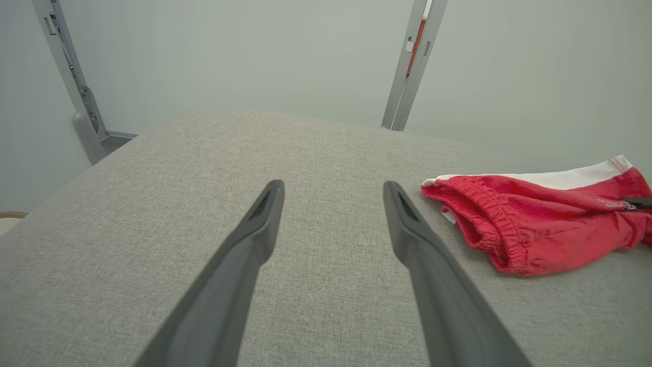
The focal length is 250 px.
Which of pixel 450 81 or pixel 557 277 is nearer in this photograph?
pixel 557 277

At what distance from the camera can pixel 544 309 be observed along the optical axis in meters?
0.21

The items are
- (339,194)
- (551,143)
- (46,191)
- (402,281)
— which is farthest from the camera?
(551,143)

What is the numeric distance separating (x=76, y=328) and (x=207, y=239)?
0.10 metres

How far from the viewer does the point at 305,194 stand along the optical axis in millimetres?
282

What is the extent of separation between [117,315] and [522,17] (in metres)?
0.92

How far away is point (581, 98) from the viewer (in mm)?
684

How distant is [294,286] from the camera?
0.20 meters

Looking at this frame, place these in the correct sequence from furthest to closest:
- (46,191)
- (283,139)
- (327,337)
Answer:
(46,191)
(283,139)
(327,337)

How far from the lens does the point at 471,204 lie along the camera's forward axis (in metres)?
0.24

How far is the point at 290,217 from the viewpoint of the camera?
0.25 m

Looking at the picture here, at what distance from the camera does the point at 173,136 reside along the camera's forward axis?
369mm

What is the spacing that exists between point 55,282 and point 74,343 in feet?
0.19

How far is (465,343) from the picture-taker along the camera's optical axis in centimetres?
5.1

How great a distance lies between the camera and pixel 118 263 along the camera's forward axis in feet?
0.65

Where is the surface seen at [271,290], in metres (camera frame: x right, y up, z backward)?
(-0.042, -0.092, -0.196)

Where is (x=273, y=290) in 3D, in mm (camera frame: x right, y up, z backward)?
(-41, -92, -197)

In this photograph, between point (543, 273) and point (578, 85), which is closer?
point (543, 273)

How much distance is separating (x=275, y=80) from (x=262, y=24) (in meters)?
0.15

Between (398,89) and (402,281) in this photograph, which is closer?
(402,281)

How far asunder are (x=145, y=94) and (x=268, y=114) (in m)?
0.60

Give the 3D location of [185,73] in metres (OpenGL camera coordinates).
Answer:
(-0.430, 0.314, -0.755)

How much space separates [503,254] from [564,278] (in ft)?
0.26
